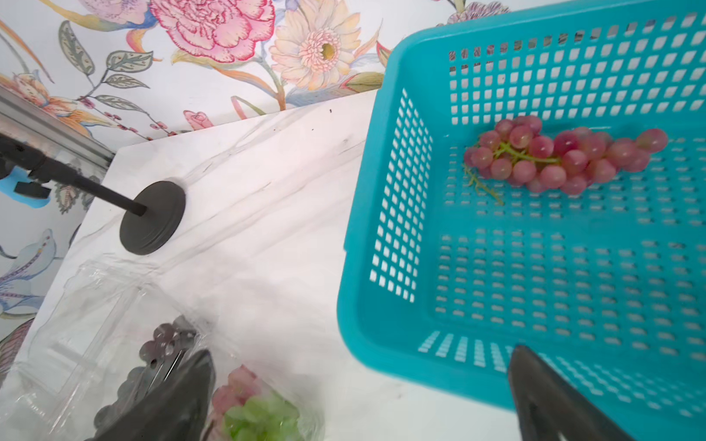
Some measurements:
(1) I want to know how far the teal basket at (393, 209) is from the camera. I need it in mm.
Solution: 234 mm
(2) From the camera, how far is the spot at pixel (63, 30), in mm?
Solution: 372 mm
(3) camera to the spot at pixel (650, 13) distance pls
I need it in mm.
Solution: 199 mm
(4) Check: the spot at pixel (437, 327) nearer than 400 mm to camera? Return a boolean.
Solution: true
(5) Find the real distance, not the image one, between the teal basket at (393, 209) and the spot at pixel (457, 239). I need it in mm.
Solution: 87 mm
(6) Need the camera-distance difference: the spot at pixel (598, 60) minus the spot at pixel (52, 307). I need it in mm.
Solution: -226 mm
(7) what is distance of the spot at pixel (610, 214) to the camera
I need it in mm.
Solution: 243 mm
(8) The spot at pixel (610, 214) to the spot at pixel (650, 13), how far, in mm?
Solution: 140 mm
